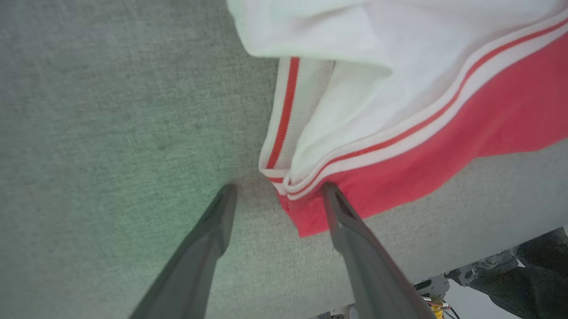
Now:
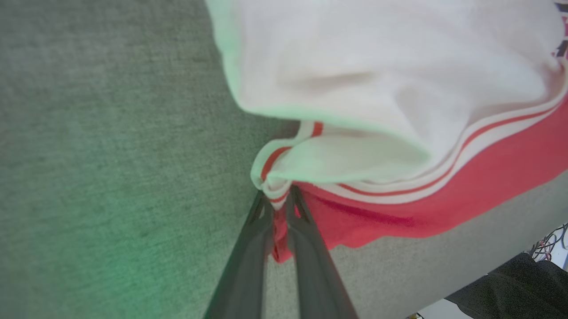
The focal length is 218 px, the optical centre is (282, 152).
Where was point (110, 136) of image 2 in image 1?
[137, 52]
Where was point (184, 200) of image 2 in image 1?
[196, 115]
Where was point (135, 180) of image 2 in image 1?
[156, 94]
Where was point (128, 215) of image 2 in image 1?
[150, 126]
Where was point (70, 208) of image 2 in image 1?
[105, 115]
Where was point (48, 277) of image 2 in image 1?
[84, 178]
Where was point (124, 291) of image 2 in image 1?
[145, 198]
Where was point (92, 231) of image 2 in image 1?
[121, 138]
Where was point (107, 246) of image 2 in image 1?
[132, 153]
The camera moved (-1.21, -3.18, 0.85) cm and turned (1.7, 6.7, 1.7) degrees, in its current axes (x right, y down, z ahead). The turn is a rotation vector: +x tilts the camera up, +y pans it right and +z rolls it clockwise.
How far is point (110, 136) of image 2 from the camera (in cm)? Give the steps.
Same point in image 1: (137, 52)
Lens distortion: small
Corrected for the turn = (137, 52) rotated by (-1.7, -6.7, -1.7) degrees = (96, 56)
Disparity in y = 56 - 136 = -80 px
Pixels from centre = 56 - 152 = -96 px
Depth = (focal length · move down - pixels from centre · move ahead) / disparity = (218 · (-3.18) - (-96) · 0.85) / (-80) = (-693.24 - (-81.6)) / (-80) = -611.64 / (-80) = 7.6 cm
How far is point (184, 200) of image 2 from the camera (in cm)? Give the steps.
Same point in image 1: (196, 115)
Lens distortion: small
Corrected for the turn = (196, 115) rotated by (-1.7, -6.7, -1.7) degrees = (164, 123)
Disparity in y = 123 - 200 = -77 px
Pixels from centre = 123 - 152 = -29 px
Depth = (focal length · move down - pixels from centre · move ahead) / disparity = (218 · (-3.18) - (-29) · 0.85) / (-77) = (-693.24 - (-24.65)) / (-77) = -668.59 / (-77) = 8.7 cm
